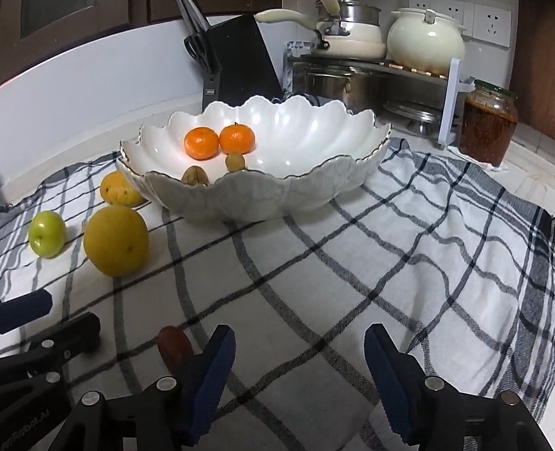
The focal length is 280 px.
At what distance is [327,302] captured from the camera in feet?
0.553

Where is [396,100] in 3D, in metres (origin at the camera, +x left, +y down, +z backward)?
(-0.247, -0.275, -0.510)

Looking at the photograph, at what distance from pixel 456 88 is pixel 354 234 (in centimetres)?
33.8

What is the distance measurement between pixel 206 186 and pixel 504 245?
261 millimetres

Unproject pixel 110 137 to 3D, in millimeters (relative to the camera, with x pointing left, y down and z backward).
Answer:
(353, -194, -486)

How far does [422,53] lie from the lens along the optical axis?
14.91 inches

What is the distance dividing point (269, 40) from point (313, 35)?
3.95 inches

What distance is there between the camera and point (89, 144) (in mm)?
462

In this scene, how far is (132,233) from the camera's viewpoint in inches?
7.07

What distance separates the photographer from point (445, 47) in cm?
35.0

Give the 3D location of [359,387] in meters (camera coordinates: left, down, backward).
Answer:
(-0.042, 0.084, -0.121)

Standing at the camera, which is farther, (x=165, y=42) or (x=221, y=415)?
(x=165, y=42)

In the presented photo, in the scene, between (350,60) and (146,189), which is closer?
(146,189)

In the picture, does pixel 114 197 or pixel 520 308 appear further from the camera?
pixel 114 197

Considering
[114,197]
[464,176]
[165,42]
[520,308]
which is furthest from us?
[165,42]

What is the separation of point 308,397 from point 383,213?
0.184 m

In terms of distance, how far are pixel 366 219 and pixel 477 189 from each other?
0.189 meters

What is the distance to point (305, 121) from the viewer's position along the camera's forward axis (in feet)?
1.219

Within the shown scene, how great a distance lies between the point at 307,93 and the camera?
57.4 cm

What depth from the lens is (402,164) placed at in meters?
0.329

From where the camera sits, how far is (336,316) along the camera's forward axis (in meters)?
0.160

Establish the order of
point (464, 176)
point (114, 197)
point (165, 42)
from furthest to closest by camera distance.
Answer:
point (165, 42) → point (464, 176) → point (114, 197)

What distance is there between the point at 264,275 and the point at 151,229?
12.9 centimetres
